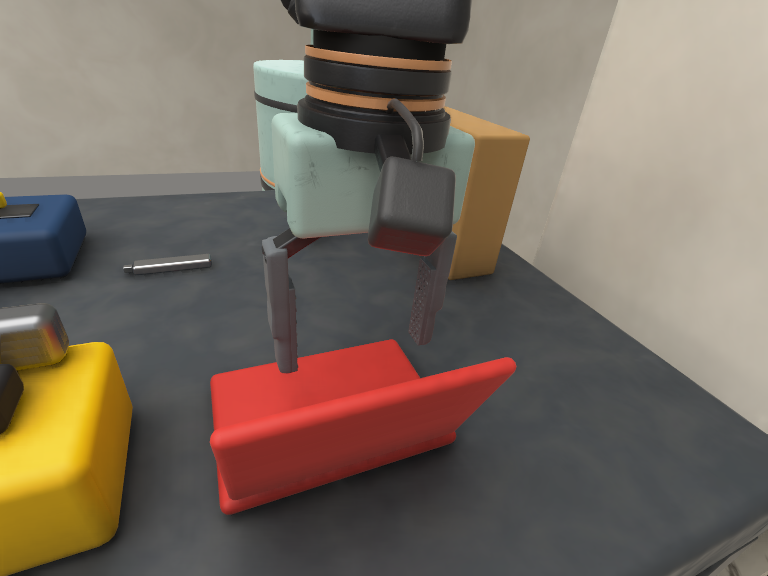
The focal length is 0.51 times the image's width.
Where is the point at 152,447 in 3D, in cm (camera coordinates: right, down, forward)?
(-13.6, 9.4, 23.7)

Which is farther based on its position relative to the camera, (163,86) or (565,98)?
(163,86)

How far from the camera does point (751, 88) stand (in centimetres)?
35.6

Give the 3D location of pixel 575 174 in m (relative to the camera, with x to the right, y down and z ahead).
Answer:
(0.255, -0.151, 0.537)

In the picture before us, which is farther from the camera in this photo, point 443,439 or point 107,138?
point 107,138

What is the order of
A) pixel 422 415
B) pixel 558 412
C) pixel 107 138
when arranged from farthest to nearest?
pixel 107 138
pixel 558 412
pixel 422 415

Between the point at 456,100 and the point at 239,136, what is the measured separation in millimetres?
1706

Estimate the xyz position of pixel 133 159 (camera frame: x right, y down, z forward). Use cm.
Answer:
(-181.4, -93.1, 291.8)

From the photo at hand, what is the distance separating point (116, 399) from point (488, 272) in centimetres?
35.5

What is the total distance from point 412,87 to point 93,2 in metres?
3.299

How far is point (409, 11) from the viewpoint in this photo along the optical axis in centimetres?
14.3

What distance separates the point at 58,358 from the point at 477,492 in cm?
23.4

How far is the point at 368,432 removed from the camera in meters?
0.179

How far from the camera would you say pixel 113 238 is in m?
0.445

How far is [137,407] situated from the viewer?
0.260 meters

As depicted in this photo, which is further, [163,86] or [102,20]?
[163,86]

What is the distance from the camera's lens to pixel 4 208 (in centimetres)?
36.7

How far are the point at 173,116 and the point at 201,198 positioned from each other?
2.845m

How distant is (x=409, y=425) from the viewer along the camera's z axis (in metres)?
0.194

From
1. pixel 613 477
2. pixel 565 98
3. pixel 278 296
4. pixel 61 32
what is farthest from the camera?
pixel 61 32

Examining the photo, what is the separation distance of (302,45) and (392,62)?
333.0 cm

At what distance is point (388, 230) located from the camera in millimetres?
124

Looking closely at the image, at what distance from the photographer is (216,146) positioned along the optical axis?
3082 mm
